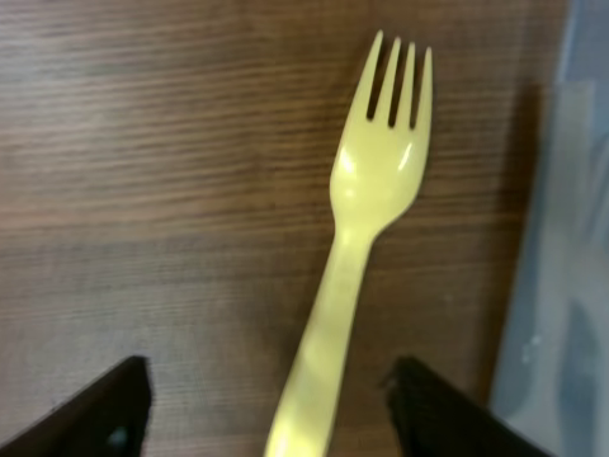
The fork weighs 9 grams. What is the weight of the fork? The fork weighs 9 grams.
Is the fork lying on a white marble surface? No, on brown wood.
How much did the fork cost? I can't tell the fork's price from the photo.
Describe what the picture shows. A pale yellow fork lies on a dark brown wooden surface, with a greyish, partly see-through object at the right edge and the blurry dark tips of a gripper at the bottom.
Please say if the yellow fork near <358, 254> is on the left or right of the tool. Answer in a sentence. With respect to the fingers, the yellow fork near <358, 254> is located on the right.
What forward advance puts the fingertips level with the yellow fork near <358, 254>? Answer in a sentence. The axial distance from the jaws to the yellow fork near <358, 254> is 1.6 inches.
